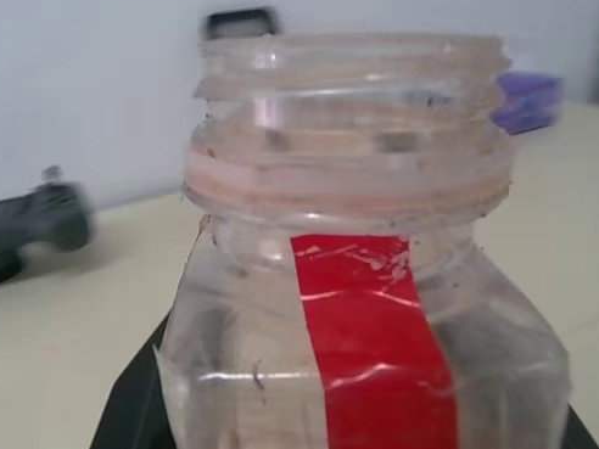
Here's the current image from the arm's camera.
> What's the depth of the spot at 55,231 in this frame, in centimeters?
35.8 centimeters.
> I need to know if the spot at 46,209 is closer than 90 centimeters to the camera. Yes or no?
Yes.
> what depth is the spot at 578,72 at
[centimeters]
86.1 centimeters.
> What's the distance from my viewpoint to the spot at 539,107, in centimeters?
66.0 centimeters.
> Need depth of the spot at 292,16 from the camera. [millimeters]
552 millimeters.
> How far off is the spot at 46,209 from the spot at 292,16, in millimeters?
349 millimeters.
